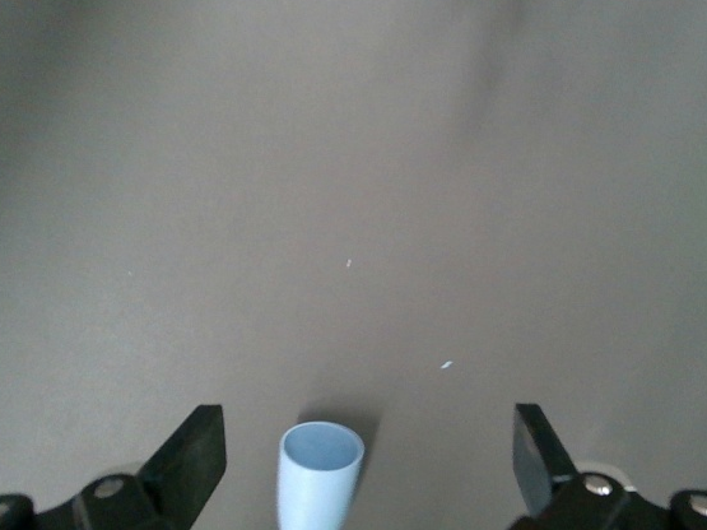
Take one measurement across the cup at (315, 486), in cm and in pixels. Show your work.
Actual size ≈ 6.9 cm
Endpoints: (278, 486), (354, 486)
Size in the image = 354 - 278 = 76 px
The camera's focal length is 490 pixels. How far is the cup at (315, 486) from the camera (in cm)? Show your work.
Depth = focal length · actual size / size in the image = 490 · 6.9 / 76 = 44.5 cm
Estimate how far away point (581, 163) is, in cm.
51.5
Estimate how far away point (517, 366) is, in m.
0.534
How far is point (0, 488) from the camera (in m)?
0.467
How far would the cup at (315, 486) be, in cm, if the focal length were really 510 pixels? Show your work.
Depth = focal length · actual size / size in the image = 510 · 6.9 / 76 = 46.3 cm
